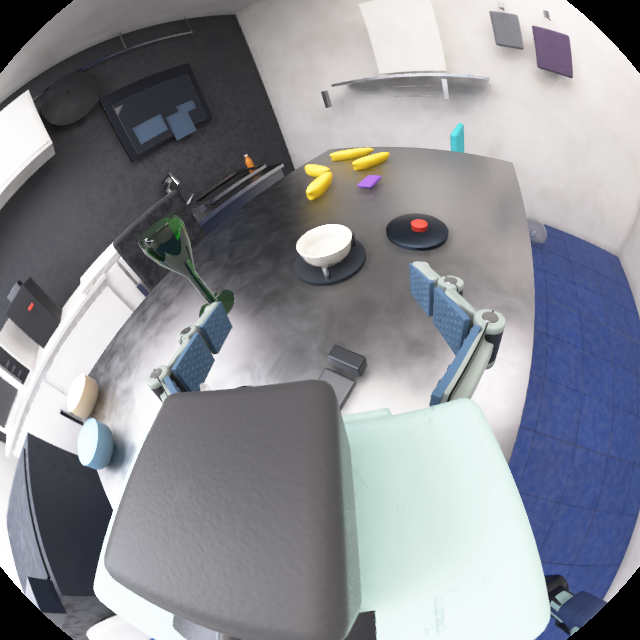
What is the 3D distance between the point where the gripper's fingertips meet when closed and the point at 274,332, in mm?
254

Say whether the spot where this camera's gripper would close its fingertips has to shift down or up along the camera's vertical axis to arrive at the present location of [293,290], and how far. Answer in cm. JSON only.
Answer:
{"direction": "up", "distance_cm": 4.0}

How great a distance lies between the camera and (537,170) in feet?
3.965

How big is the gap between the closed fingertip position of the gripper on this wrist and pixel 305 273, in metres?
0.311

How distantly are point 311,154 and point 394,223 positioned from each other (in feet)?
8.834

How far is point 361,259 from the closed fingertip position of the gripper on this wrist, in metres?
0.312

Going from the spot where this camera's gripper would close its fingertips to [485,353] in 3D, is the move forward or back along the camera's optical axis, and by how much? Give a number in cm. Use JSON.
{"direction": "back", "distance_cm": 8.8}

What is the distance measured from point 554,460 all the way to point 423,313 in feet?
3.925

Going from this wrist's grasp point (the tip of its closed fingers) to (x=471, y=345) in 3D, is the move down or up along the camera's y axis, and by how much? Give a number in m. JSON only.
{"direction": "down", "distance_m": 0.027}

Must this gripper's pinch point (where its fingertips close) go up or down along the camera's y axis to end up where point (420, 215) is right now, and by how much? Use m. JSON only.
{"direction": "up", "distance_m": 0.226}

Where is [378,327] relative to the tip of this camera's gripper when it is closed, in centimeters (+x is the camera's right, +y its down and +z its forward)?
(9.3, 2.8, 19.1)

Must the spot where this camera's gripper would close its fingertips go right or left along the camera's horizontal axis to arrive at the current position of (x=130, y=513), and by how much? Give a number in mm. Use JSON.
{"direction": "left", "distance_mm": 20}

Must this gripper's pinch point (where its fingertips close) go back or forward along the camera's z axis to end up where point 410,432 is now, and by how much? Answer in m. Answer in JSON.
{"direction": "back", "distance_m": 0.128}

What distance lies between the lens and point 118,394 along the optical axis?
16.75 inches

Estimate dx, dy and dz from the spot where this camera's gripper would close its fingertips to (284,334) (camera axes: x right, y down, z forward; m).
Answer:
(-0.055, 0.041, 0.231)

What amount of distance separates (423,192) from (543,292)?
4.453ft

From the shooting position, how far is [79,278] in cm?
124.7

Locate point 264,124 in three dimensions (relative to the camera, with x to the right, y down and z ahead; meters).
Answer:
(-0.646, -2.276, 2.143)

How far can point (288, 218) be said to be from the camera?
664mm

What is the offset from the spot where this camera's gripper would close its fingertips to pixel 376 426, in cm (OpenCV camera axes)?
(1.6, 3.9, -12.5)
